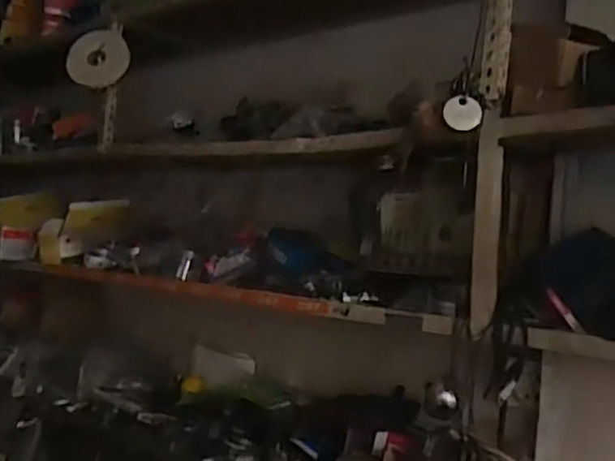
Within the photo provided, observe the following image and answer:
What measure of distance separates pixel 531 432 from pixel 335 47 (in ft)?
3.35

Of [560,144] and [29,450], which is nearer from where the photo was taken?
[560,144]

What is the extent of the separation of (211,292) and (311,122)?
39.4 centimetres

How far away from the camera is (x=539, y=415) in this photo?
1057 millimetres

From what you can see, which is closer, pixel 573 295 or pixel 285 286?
pixel 573 295

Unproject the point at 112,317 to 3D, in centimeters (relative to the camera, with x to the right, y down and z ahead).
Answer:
(-56.2, 25.1, 187.8)

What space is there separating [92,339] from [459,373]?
126.2cm

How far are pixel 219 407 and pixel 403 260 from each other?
2.132 ft

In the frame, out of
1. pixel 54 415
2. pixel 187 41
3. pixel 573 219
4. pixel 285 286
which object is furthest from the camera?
pixel 54 415

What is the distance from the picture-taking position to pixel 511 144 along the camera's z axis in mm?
968

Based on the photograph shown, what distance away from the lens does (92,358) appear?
1598mm

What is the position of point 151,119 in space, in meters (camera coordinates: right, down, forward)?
(-0.398, -0.282, 1.660)

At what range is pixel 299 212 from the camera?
5.413 feet

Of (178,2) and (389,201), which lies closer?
(389,201)

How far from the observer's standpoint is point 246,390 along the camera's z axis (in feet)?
4.97

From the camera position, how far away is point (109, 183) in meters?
2.17

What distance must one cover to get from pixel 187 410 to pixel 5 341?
0.69m

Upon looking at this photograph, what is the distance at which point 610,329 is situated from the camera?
796 millimetres

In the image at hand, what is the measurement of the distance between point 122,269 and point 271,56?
65.0cm

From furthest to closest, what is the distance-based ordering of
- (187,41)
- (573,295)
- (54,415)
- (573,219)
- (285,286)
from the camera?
1. (54,415)
2. (187,41)
3. (285,286)
4. (573,219)
5. (573,295)

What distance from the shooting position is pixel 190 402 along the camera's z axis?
1.54m

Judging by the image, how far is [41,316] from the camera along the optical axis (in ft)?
6.02

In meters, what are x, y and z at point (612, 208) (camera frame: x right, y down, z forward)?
(0.461, -0.033, 0.987)
